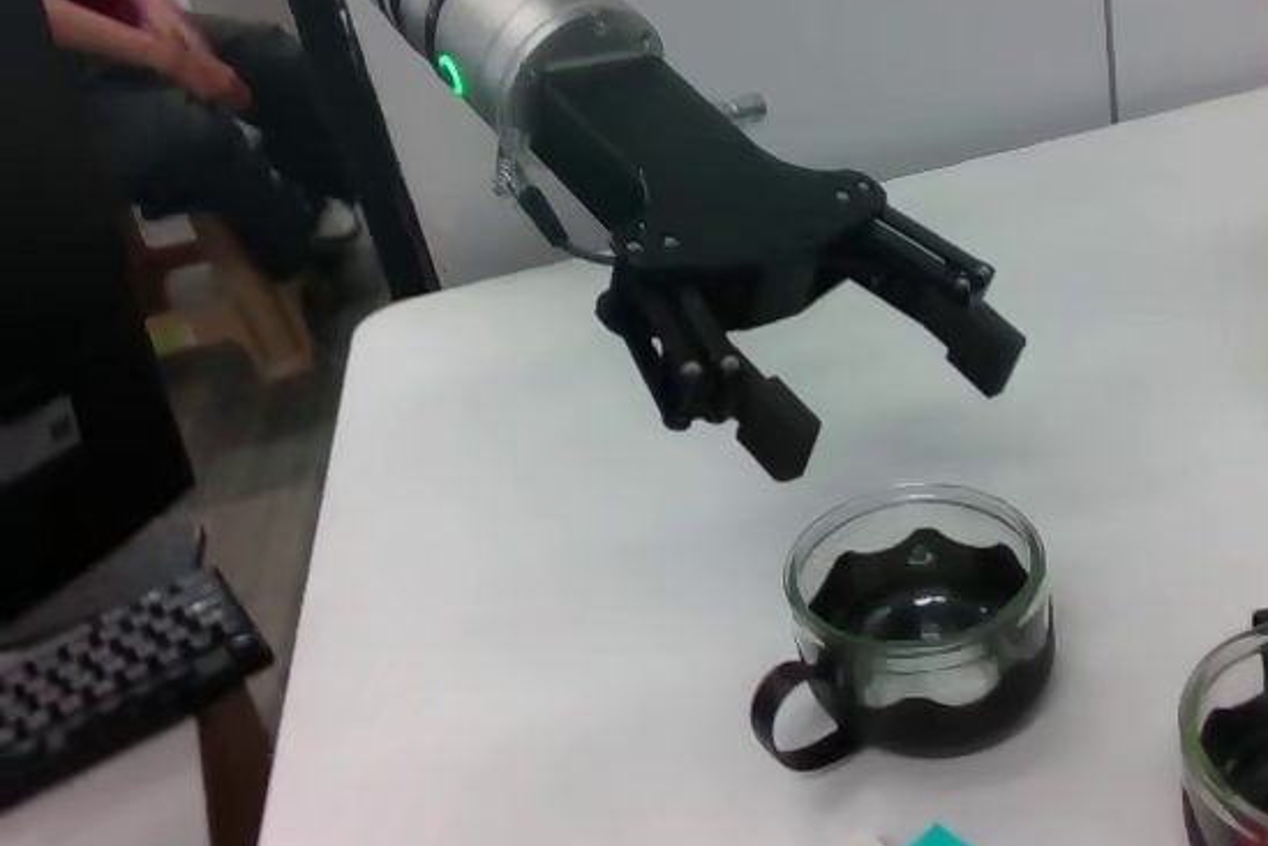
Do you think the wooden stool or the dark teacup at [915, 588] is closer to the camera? The dark teacup.
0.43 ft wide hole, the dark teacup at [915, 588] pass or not Yes.
